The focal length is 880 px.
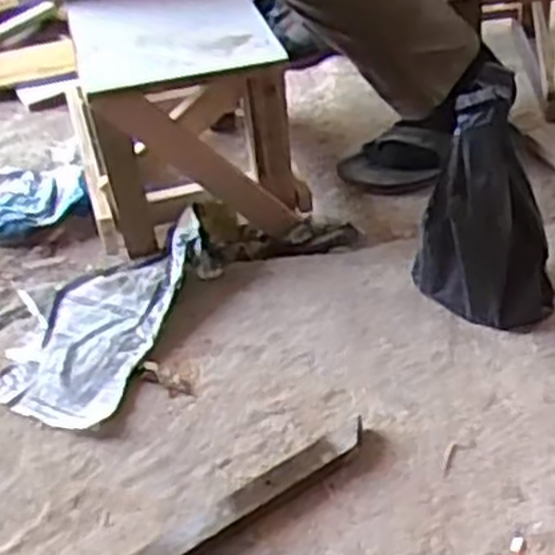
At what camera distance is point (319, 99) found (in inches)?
57.89

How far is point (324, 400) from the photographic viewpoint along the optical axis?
0.90 meters

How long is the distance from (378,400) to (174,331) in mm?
252

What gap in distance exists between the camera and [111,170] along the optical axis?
105.6 centimetres

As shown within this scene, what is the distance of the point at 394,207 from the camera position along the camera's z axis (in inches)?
47.30

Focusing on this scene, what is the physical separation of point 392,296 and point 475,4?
51.3 centimetres

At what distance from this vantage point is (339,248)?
1.13 meters

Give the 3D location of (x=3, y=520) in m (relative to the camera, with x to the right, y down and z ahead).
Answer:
(-0.258, 0.230, 0.828)

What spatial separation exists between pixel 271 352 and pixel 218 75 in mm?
302

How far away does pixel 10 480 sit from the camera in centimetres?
86.2

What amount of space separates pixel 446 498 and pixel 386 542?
0.233ft

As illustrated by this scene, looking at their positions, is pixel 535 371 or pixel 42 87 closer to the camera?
pixel 535 371

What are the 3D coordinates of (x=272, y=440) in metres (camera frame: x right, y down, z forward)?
(-0.005, 0.163, 0.866)

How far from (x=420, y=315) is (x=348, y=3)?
0.36m

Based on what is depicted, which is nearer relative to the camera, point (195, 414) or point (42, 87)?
point (195, 414)

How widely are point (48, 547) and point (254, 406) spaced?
0.796 feet

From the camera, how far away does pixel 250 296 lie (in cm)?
103.5

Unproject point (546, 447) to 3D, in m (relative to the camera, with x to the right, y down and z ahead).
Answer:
(0.260, 0.164, 0.825)

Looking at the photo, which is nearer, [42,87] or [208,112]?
[208,112]

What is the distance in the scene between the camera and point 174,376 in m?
0.95

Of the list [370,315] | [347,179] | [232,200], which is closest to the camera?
[370,315]

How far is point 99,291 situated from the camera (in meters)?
1.05

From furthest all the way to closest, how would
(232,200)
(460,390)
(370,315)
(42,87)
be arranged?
(42,87)
(232,200)
(370,315)
(460,390)
